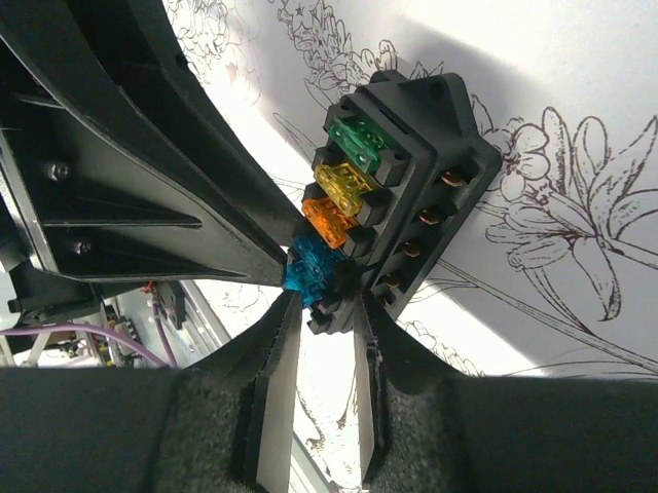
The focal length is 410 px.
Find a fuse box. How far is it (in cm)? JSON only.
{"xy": [405, 164], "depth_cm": 10.8}
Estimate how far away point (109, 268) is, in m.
0.145
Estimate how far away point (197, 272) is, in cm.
14.8
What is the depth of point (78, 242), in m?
0.142
